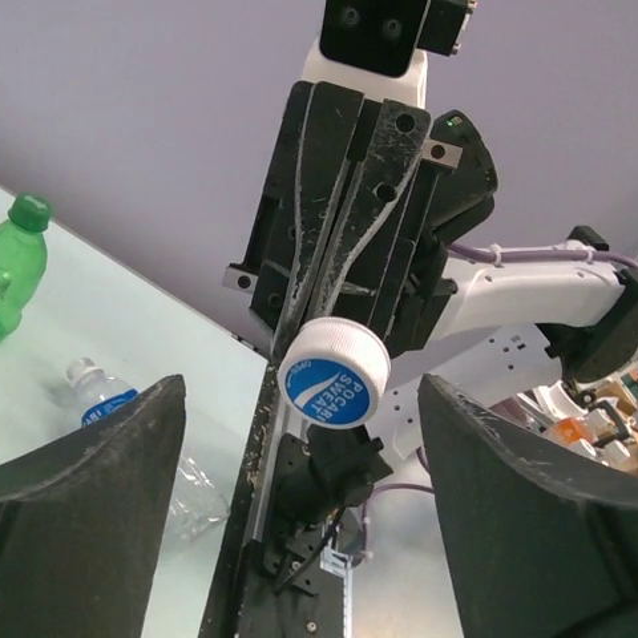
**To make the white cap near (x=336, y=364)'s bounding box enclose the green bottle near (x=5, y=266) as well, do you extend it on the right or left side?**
left

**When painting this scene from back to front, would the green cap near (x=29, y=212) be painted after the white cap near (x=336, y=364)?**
no

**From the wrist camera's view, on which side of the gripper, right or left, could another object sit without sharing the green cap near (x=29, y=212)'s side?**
right

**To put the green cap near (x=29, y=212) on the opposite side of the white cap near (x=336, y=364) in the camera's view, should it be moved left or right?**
right

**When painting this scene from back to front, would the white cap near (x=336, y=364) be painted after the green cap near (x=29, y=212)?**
yes

